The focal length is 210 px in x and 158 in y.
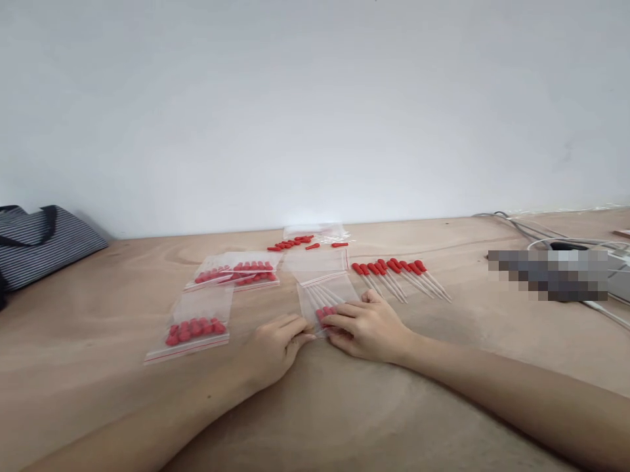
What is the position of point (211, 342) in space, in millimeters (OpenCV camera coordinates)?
(-140, 191, 285)

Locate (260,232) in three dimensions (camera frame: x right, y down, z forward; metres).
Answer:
(-0.157, -0.013, 0.612)

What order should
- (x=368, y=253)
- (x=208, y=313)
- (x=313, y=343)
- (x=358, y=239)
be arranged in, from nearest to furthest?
(x=313, y=343), (x=208, y=313), (x=368, y=253), (x=358, y=239)

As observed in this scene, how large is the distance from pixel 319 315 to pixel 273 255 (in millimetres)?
224

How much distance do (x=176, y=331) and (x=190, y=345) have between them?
4.1 cm

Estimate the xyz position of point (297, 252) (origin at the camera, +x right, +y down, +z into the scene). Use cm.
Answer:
(-4.2, 5.4, 50.7)

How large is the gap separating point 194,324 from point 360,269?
0.995 feet

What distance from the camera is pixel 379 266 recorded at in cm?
42.7

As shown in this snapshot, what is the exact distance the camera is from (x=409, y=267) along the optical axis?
419mm

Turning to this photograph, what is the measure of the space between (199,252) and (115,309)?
0.21m

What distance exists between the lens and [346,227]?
62.3cm

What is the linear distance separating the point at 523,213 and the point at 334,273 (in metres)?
0.78

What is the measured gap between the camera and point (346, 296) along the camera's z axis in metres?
0.35

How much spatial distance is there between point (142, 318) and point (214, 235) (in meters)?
0.33

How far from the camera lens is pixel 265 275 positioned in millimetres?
420

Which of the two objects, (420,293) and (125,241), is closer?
(420,293)

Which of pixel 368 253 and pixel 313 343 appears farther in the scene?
pixel 368 253

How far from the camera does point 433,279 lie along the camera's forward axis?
0.38m

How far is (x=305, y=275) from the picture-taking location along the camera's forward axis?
41.6 centimetres

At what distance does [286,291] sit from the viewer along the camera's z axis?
0.37 m

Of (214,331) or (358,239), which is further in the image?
(358,239)

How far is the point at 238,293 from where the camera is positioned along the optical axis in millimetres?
371

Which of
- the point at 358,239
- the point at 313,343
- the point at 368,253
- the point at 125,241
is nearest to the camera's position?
the point at 313,343
